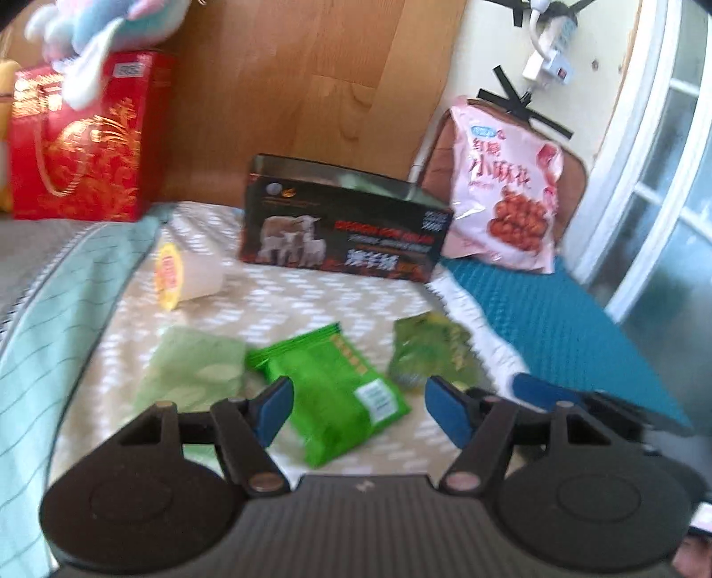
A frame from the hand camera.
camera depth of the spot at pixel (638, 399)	27.8 cm
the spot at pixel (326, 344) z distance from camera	20.3 cm
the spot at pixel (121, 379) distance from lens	15.2 cm
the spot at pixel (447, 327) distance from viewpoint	26.4 cm
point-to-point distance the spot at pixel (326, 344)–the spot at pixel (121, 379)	13.1 cm
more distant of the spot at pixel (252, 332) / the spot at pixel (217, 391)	The spot at pixel (252, 332)
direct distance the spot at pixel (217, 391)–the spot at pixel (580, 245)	74.1 cm
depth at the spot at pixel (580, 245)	61.3 cm
